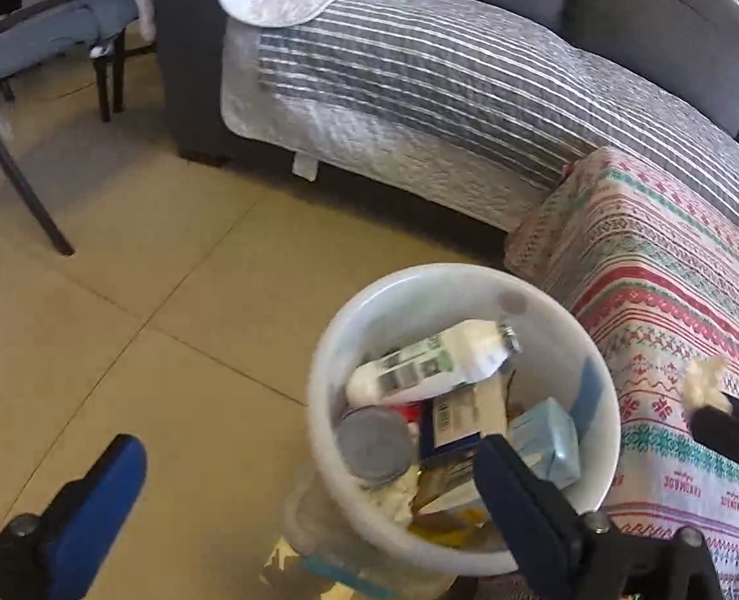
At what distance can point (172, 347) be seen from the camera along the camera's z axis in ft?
1.693

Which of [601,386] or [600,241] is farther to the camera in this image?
[600,241]

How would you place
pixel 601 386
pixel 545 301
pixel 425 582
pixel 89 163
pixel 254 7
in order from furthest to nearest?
pixel 89 163
pixel 254 7
pixel 425 582
pixel 545 301
pixel 601 386

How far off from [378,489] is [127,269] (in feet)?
1.895

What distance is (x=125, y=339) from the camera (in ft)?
1.667

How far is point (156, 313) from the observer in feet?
1.786

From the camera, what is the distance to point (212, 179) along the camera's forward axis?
759 mm

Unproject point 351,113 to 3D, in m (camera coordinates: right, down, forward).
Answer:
(-0.020, -0.281, 0.559)

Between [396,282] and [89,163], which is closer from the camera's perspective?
[396,282]

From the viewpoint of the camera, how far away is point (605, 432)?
0.195 metres

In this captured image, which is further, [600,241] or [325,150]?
[325,150]

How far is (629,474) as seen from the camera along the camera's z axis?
0.585 feet

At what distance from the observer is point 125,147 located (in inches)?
32.33

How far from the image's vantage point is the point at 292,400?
50.0 cm

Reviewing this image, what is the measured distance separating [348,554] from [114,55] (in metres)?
1.250

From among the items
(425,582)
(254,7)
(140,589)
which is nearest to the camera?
(425,582)

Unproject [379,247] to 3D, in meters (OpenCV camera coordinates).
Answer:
(0.018, -0.091, 0.695)

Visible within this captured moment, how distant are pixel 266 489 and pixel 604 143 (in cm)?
61.3

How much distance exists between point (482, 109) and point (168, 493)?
0.631 metres

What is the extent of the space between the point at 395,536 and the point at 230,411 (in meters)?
0.378

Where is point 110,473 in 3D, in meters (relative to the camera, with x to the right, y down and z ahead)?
(-0.060, 0.041, 0.074)

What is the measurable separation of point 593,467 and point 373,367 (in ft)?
0.500

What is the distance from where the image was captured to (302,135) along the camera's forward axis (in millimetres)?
606
